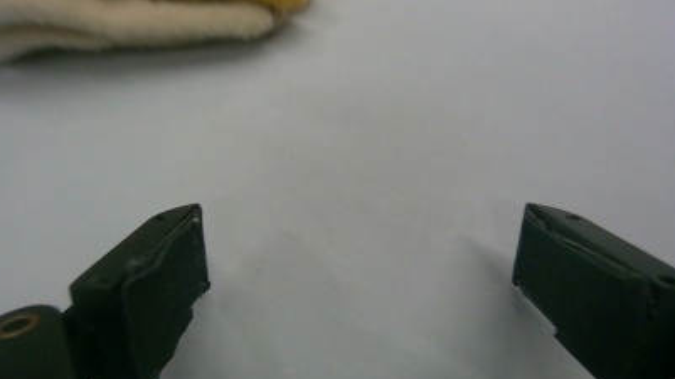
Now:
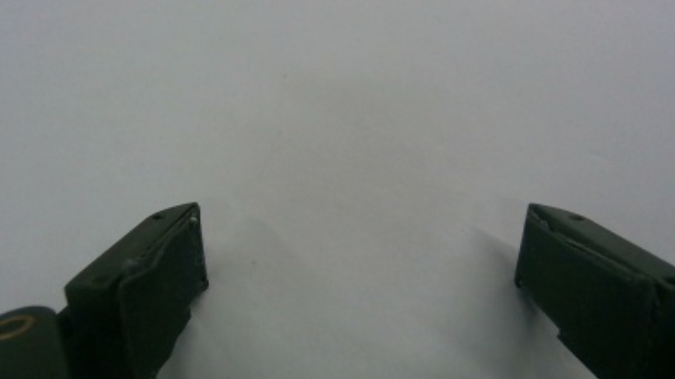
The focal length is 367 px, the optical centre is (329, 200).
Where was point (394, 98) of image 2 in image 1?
[391, 109]
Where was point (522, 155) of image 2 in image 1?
[516, 161]
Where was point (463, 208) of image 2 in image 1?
[458, 213]
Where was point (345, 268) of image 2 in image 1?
[344, 273]
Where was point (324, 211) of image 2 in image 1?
[323, 218]
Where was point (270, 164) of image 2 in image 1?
[272, 174]
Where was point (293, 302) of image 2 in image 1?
[294, 306]
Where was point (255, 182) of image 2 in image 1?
[257, 192]
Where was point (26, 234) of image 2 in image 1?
[46, 245]
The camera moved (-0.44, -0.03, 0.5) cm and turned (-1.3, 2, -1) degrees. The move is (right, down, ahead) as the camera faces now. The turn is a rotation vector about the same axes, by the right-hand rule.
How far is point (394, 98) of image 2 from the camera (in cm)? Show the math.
In image 1: (391, 109)
Lens distortion: small
Without the rotation = (391, 109) rotated by (1.3, -2, 1) degrees = (380, 102)
Disparity in x = 380 − 394 = -14 px
Pixels from centre = 380 − 329 = 51 px
Depth = (focal length × move right − pixels from centre × move ahead) / disparity = (367 × (-0.44) − 51 × 0.5) / (-14) = (-161.48 − 25.5) / (-14) = -186.98 / (-14) = 13.4 cm
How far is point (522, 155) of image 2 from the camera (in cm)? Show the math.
In image 1: (516, 161)
Lens distortion: small
Without the rotation = (516, 161) rotated by (1.3, -2, 1) degrees = (501, 156)
Disparity in x = 501 − 522 = -21 px
Pixels from centre = 501 − 329 = 172 px
Depth = (focal length × move right − pixels from centre × move ahead) / disparity = (367 × (-0.44) − 172 × 0.5) / (-21) = (-161.48 − 86) / (-21) = -247.48 / (-21) = 11.8 cm
